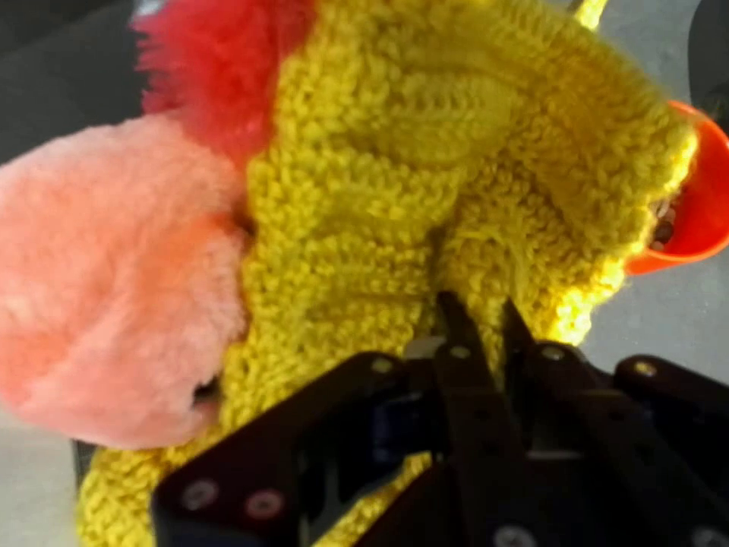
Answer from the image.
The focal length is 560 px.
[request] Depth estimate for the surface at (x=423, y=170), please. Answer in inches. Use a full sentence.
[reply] The estimated depth of the surface at (x=423, y=170) from the camera is 6.0 in.
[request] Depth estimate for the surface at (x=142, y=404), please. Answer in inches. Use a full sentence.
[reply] The estimated depth of the surface at (x=142, y=404) from the camera is 5.5 in.
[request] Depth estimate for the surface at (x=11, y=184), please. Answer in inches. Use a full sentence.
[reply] The estimated depth of the surface at (x=11, y=184) from the camera is 5.3 in.
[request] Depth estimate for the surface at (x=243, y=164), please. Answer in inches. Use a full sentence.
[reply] The estimated depth of the surface at (x=243, y=164) from the camera is 6.0 in.
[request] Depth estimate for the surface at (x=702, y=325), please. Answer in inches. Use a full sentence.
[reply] The estimated depth of the surface at (x=702, y=325) from the camera is 10.1 in.
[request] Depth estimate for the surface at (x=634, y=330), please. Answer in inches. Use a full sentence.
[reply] The estimated depth of the surface at (x=634, y=330) from the camera is 9.8 in.
